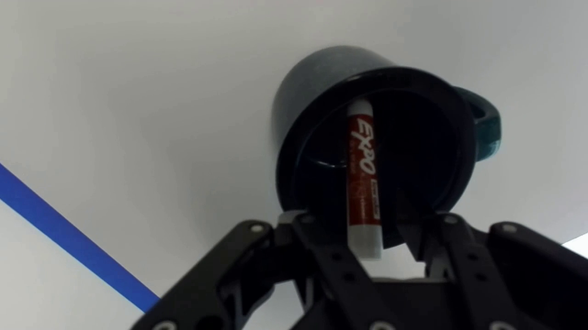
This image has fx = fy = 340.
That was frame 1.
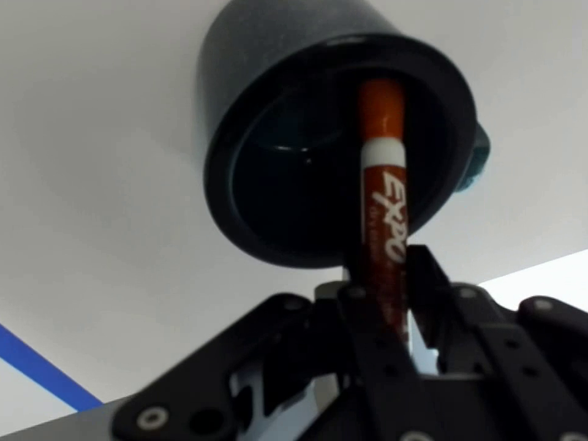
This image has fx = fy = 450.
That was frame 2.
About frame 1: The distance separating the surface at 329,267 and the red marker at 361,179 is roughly 9.1 cm.
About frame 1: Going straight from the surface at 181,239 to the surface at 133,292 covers 7.6 cm.
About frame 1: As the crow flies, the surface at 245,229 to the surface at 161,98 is 14.2 cm.
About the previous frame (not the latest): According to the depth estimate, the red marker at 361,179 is 17.6 cm from the camera.
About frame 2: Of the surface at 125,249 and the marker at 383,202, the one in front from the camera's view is the marker at 383,202.
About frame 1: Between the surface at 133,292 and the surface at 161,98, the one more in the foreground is the surface at 161,98.
